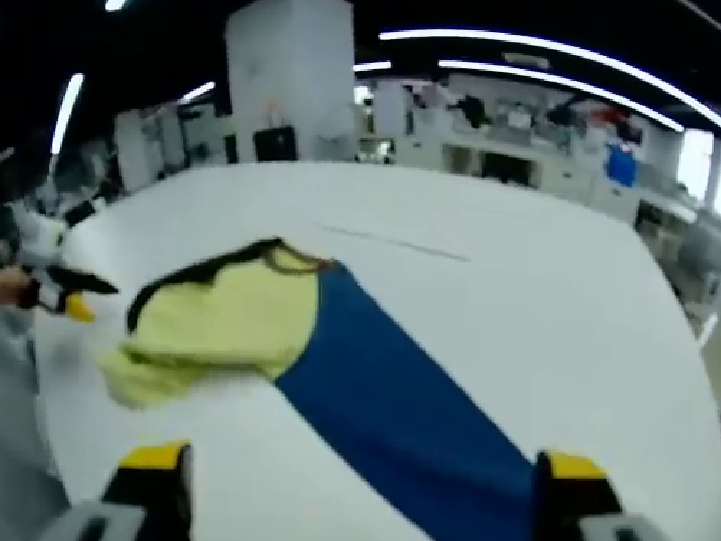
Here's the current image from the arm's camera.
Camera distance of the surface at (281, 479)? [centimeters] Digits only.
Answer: 17.9
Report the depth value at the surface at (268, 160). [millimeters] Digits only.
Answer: 2681
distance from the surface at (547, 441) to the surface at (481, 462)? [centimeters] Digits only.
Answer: 6.8
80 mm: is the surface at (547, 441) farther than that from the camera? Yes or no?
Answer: Yes.
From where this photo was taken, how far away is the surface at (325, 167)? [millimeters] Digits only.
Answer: 1147
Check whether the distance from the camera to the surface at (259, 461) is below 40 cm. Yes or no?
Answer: Yes.
